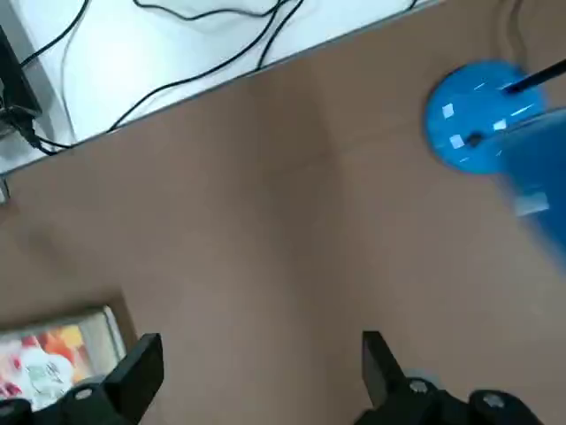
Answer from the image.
In this image, the depth of the spot at pixel x=17, y=252 is roughly fifty-five centimetres.
Going straight from the spot at pixel x=17, y=252 to the spot at pixel x=339, y=342 covers fifty-two centimetres.
In terms of distance to the camera, between the spot at pixel x=553, y=161 and the spot at pixel x=153, y=142 the larger belongs to the spot at pixel x=153, y=142.
The depth of the spot at pixel x=67, y=79 is fifty-one centimetres.
The spot at pixel x=153, y=142 and the spot at pixel x=206, y=320 are twenty-seven centimetres apart.
